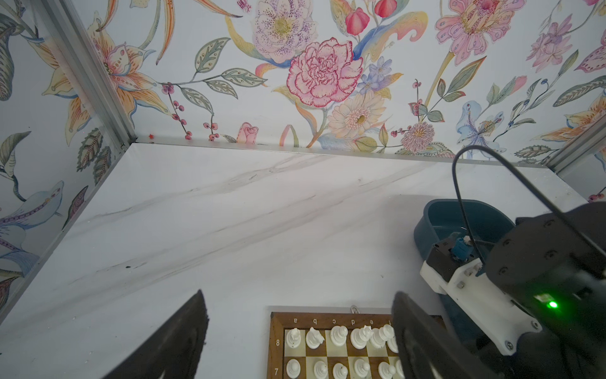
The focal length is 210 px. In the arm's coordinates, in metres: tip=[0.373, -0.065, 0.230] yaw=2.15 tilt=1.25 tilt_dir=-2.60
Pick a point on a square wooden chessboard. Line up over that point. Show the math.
Square wooden chessboard: pixel (344, 354)
Going straight down, the gripper lands at: (275, 369)
Error right in the image ~ 0.081 m
Error up in the image ~ 0.013 m
Image right, in the arm's axes = (cos(yaw), sin(yaw)) = (cos(2.15), sin(2.15)) = (-0.547, 0.837)
Image up, in the arm's axes = (-sin(yaw), cos(yaw)) = (-0.837, -0.547)
Move = error right * image right + error up * image up = 0.081 * (-0.547, 0.837) + 0.013 * (-0.837, -0.547) = (-0.055, 0.061) m
Goal = tip + move = (0.373, -0.065) + (-0.055, 0.061) = (0.318, -0.004) m
Distance to move = sqrt((-0.055)**2 + 0.061**2) = 0.082 m
Lined up before moving (within 0.02 m)? 0.082 >= 0.02, so no
